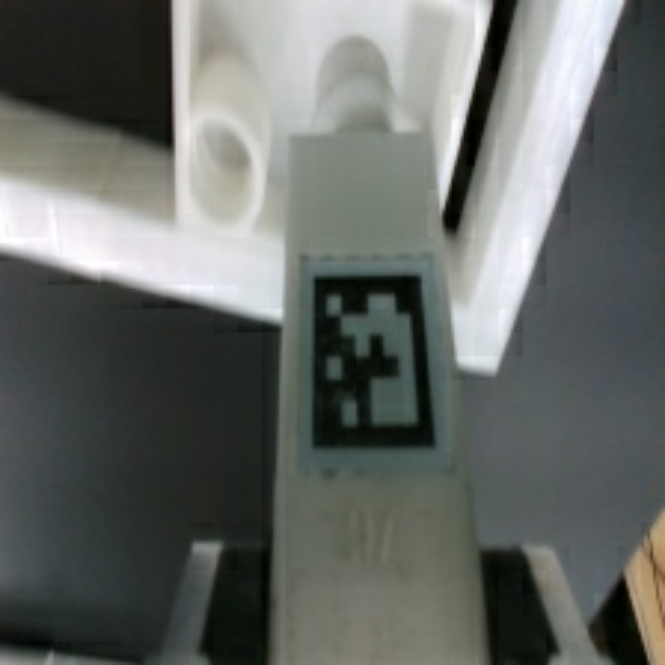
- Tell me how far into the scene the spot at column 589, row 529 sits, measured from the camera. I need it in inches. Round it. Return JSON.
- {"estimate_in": 12}
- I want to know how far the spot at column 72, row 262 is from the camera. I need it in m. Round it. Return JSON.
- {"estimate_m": 0.19}
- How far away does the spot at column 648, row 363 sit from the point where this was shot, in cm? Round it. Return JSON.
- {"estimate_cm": 25}
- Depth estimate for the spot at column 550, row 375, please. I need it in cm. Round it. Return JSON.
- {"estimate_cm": 26}
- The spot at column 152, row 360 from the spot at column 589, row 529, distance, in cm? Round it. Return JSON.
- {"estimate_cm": 28}
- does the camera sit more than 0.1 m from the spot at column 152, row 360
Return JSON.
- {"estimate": true}
